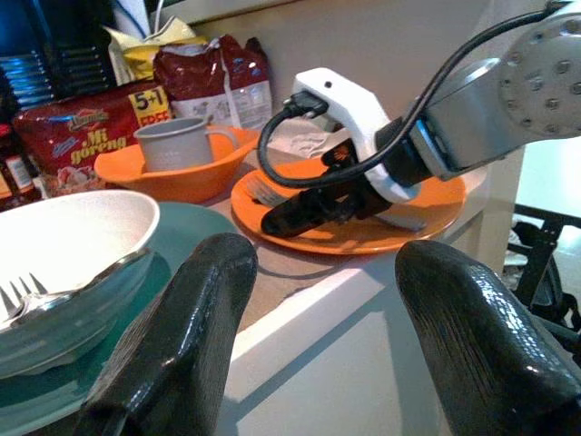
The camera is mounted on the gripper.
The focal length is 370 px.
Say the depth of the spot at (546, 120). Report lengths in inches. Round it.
7
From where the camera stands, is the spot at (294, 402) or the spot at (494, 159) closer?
spot at (494, 159)
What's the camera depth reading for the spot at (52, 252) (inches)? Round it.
10
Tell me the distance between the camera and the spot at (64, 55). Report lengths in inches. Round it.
23
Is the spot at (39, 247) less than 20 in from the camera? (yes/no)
yes
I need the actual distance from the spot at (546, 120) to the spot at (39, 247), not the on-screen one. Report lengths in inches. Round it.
13
